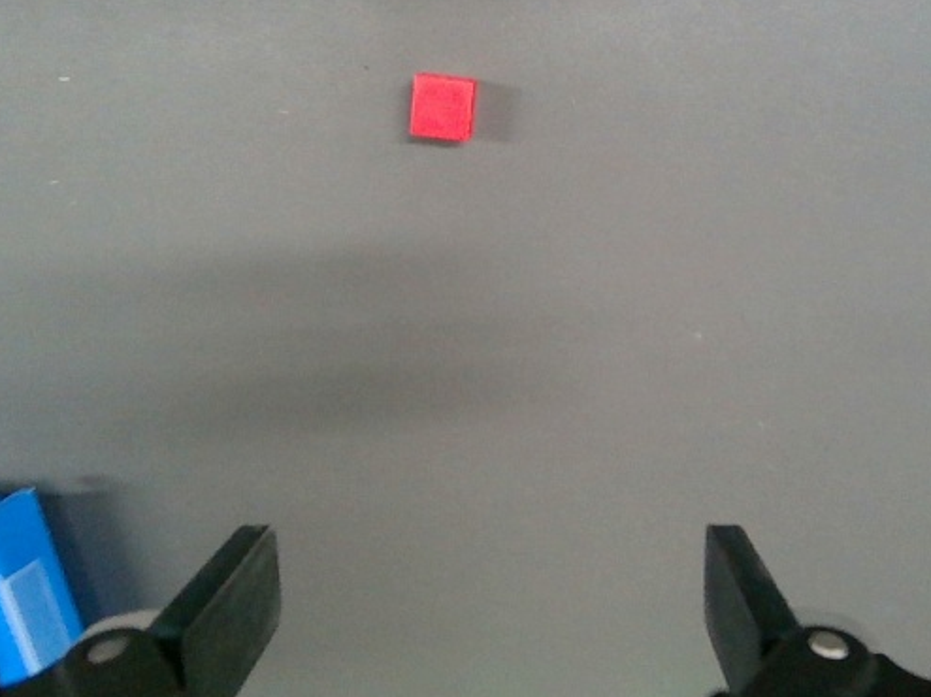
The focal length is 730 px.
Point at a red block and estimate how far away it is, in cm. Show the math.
Position in the image: (441, 98)
Opposite edges: (411, 105), (473, 111)
Apparent size = √((473 − 411)² + (111 − 105)²) = 62 px
Real size ≈ 3.8 cm
Depth = focal length × real size / apparent size = 730 × 3.8 / 62 = 44.7 cm
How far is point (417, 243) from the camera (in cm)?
49.7
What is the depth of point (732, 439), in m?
0.541
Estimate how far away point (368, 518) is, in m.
0.566
